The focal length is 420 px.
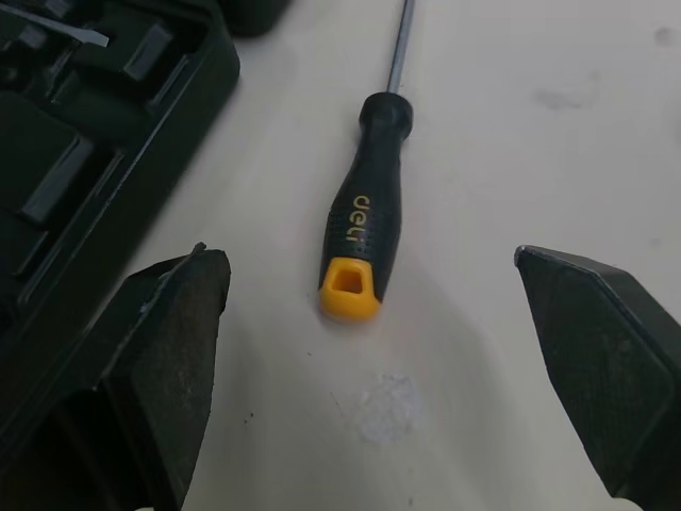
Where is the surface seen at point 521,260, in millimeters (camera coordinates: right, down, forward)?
(42, 1, 98)

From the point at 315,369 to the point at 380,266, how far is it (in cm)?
4.0

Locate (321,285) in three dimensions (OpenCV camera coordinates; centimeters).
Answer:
(-0.6, 0.9, 13.1)

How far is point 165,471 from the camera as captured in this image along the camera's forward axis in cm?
6.0

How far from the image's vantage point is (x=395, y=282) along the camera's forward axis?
14.3 centimetres

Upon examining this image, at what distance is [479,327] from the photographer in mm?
132

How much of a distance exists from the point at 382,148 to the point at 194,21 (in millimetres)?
84

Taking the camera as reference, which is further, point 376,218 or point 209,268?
point 376,218

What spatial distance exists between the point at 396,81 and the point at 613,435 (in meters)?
0.150

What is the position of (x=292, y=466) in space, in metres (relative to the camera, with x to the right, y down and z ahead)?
(-0.015, 0.063, 0.125)

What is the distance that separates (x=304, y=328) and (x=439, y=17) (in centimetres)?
15.1

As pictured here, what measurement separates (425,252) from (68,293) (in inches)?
4.43

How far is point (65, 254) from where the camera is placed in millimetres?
122

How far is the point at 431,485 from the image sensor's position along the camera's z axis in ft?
0.388

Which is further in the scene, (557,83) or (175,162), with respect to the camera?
(557,83)

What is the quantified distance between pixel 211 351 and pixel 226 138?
0.113 m

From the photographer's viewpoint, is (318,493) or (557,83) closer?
(318,493)

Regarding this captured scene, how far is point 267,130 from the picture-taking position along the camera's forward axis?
6.86 inches

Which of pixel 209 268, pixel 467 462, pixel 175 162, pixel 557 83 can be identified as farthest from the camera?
pixel 557 83

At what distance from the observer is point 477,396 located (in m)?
0.125

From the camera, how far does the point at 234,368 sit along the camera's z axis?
13.8 cm

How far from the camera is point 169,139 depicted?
141 millimetres

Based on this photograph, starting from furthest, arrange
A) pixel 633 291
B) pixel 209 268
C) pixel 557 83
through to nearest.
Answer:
pixel 557 83
pixel 209 268
pixel 633 291
